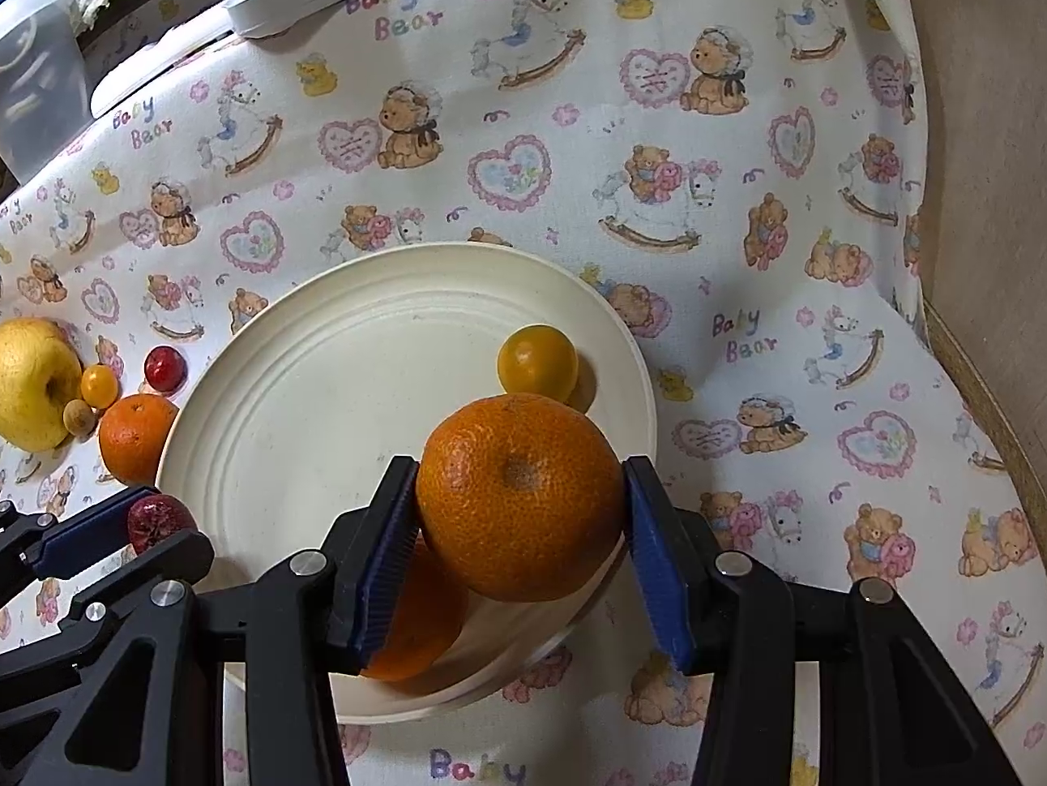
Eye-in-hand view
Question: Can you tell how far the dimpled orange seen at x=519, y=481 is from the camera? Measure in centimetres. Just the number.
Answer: 9.9

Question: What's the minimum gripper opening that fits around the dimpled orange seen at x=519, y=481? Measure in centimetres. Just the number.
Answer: 4.5

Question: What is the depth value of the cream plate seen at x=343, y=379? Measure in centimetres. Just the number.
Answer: 20.8

